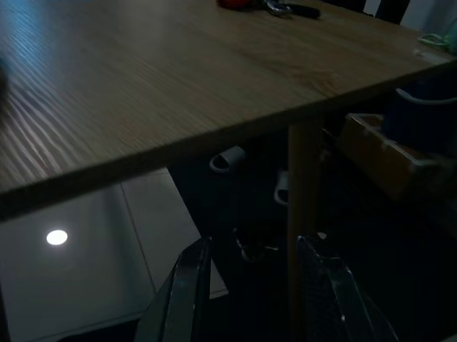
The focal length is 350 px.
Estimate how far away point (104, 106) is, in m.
0.180
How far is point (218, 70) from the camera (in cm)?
24.2
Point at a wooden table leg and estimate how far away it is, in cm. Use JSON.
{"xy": [307, 133], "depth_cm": 48.0}
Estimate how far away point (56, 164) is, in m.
0.142
